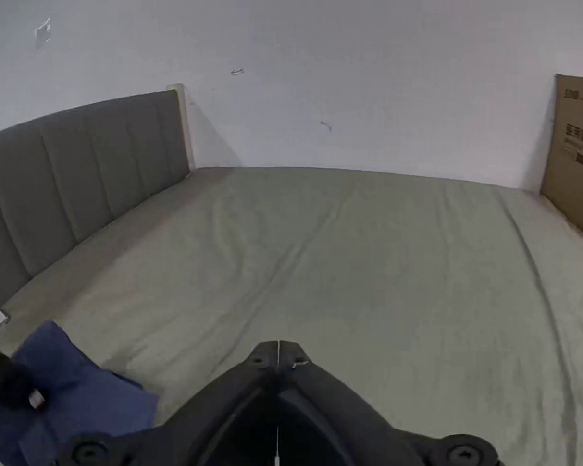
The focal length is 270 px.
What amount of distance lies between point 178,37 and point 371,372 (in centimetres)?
126.9

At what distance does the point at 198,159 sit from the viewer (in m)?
1.143

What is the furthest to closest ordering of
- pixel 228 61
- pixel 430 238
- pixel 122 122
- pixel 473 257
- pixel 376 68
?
pixel 228 61 → pixel 376 68 → pixel 122 122 → pixel 430 238 → pixel 473 257

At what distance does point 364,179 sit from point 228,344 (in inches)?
28.59

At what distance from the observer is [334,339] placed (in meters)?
0.345

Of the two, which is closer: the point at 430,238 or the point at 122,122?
the point at 430,238

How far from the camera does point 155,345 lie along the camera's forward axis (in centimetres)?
33.6

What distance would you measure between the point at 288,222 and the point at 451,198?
509 millimetres

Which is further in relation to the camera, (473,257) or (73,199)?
(73,199)

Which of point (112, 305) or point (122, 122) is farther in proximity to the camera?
point (122, 122)

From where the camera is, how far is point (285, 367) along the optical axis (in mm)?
84

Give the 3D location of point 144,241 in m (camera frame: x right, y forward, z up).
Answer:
(-0.350, 0.592, -0.021)

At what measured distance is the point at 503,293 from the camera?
1.262ft

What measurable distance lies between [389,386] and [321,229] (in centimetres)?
38.2

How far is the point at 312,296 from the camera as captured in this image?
16.58 inches

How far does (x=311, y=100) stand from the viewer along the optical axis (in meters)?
0.914

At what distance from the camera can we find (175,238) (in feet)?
1.960

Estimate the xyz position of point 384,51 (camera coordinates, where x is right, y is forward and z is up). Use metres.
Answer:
(0.323, 0.762, 0.613)

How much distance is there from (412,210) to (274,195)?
0.389 meters

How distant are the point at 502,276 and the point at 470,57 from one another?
2.493ft

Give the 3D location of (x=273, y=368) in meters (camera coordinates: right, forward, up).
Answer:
(-0.006, 0.083, -0.045)

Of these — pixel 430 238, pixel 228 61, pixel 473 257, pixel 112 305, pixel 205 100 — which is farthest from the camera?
pixel 205 100

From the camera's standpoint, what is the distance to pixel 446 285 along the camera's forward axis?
0.419m
